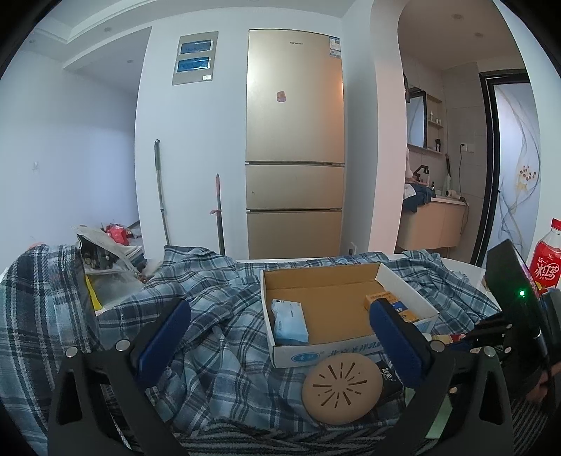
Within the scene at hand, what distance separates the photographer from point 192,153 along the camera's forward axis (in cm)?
141.8

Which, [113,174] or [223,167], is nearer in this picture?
[223,167]

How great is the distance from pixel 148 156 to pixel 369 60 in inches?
69.06

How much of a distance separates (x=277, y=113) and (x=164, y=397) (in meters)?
1.124

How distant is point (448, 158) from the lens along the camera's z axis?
1603mm

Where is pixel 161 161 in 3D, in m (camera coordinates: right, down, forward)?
(-0.910, -0.571, 1.397)

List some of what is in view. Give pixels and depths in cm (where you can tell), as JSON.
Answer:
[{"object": "gold fridge", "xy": [295, 140], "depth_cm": 101.1}, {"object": "red drink bottle", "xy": [547, 260]}]

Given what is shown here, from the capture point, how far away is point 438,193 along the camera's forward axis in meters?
1.662

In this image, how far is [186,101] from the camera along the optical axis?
4.176 ft

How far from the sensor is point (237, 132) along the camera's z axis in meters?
1.416

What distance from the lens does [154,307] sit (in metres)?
0.249

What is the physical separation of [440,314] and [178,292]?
44.7 centimetres

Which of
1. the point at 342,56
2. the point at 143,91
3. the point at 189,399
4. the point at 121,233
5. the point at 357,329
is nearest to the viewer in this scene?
the point at 189,399

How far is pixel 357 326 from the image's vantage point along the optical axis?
0.284 m

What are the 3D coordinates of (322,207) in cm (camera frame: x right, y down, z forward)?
(22.5, -15.5, 113.9)

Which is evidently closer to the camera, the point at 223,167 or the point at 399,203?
the point at 399,203

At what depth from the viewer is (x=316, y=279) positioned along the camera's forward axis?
0.385 metres

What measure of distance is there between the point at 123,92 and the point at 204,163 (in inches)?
103.59
